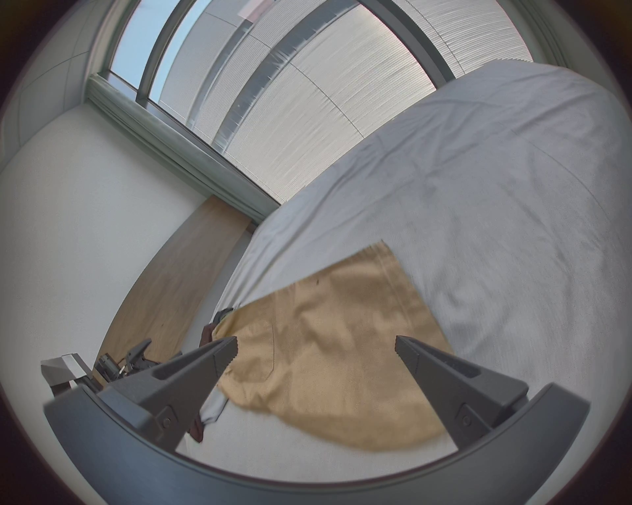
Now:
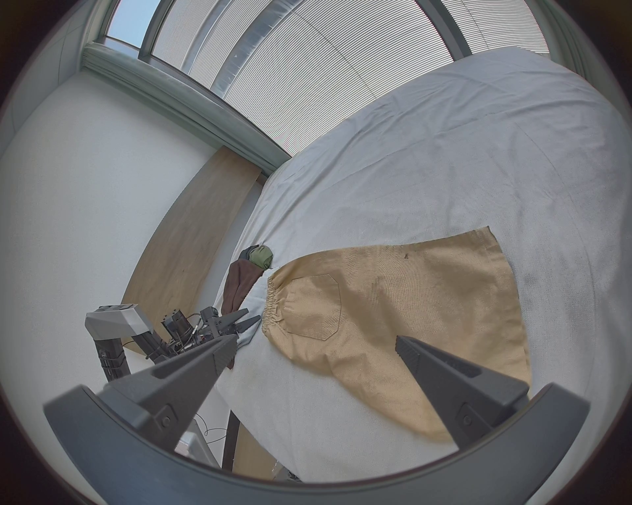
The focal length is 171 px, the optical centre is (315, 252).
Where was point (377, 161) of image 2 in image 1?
[357, 213]
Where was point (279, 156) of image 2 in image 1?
[271, 206]
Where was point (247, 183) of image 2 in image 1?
[235, 234]
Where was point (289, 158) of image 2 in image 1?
[278, 207]
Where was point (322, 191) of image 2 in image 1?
[298, 250]
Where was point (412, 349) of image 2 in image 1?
on the gripper
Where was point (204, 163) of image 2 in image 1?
[193, 212]
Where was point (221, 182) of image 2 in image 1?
[207, 232]
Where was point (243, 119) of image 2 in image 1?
[232, 168]
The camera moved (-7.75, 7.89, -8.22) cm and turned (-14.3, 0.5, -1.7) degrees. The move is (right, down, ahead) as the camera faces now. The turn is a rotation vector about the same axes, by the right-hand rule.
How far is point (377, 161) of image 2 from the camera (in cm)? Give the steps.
Match in image 1: (357, 213)
Lens distortion: too large to triangulate
Depth by eye ≈ 43.5 cm
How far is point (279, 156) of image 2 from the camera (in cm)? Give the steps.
Match in image 1: (271, 206)
Lens distortion: too large to triangulate
Depth by eye ≈ 120.3 cm
